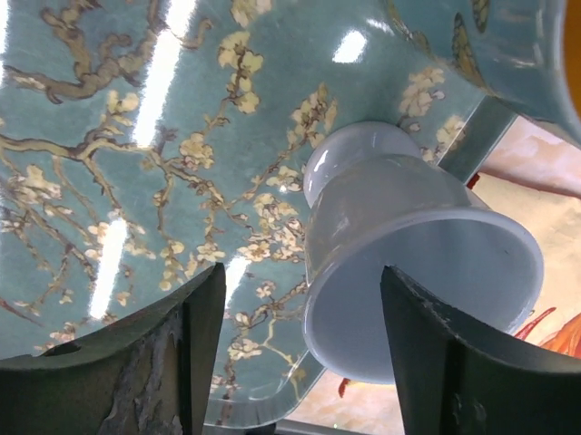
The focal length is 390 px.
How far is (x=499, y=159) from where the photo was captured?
0.710ft

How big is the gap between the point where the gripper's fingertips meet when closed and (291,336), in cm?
14.8

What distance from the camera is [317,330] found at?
0.14 metres

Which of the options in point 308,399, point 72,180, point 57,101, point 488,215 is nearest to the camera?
point 488,215

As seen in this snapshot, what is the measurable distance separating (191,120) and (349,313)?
0.12 m

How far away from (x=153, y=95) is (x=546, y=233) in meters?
0.23

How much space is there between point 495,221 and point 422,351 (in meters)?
0.05

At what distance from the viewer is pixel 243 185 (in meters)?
0.21

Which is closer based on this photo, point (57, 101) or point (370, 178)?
point (370, 178)

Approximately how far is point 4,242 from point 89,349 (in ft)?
0.63

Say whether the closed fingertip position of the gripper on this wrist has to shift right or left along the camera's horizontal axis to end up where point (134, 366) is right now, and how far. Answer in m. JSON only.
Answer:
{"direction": "left", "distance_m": 0.033}

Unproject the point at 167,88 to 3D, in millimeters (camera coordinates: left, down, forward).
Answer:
(55, -58, 180)

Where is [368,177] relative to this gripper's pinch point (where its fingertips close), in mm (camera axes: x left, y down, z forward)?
(-24, -37, -2)

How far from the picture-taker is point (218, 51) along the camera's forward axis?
173mm

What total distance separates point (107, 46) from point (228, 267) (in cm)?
13.2

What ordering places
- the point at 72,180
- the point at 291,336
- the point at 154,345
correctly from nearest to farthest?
1. the point at 154,345
2. the point at 72,180
3. the point at 291,336

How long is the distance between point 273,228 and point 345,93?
0.280ft

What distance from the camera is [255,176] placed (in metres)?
0.21

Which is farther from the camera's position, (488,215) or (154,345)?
(488,215)

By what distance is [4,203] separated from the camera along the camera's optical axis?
0.21m

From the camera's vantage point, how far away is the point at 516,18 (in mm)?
73

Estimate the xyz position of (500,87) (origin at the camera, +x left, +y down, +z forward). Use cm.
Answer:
(-5.3, -3.3, 9.5)

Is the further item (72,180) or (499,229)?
(72,180)

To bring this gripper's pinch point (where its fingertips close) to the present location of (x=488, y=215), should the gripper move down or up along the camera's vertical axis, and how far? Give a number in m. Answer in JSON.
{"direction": "up", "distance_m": 0.022}

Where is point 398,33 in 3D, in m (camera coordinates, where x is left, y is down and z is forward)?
(-0.048, -0.082, 0.172)

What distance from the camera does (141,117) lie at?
0.614ft

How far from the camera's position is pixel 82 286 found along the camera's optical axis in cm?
24.4
